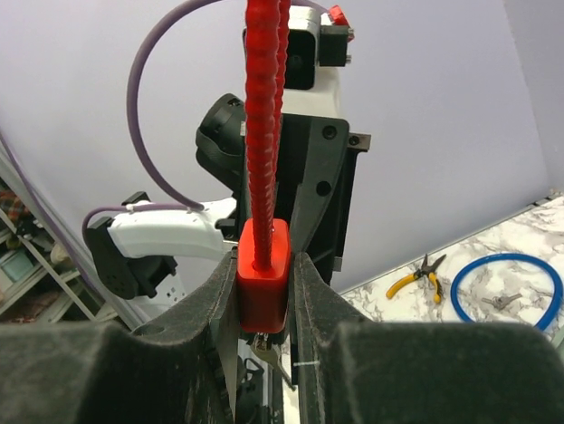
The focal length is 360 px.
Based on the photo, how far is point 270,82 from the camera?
0.075 m

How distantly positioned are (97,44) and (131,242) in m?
0.457

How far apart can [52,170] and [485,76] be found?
933 millimetres

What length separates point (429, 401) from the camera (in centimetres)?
3.0

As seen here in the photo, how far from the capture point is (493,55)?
2.337 feet

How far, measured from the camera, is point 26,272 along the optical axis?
2.399 metres

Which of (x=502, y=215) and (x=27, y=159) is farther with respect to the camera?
(x=502, y=215)

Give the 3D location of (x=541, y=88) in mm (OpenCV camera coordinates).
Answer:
(524, -249, 701)

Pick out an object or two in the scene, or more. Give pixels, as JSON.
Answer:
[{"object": "small silver key", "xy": [262, 344]}]

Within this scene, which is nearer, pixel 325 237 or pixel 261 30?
pixel 261 30

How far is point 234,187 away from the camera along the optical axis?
1.067 feet

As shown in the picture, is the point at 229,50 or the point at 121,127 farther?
the point at 121,127

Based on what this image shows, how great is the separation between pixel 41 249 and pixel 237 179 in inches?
105.92

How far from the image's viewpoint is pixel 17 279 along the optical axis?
7.584 feet

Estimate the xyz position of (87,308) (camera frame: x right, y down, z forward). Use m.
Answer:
(-1.450, 0.718, 2.634)

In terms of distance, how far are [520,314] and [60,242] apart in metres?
0.913

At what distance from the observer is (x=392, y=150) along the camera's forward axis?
2.547 ft

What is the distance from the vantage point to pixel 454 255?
76.8 centimetres
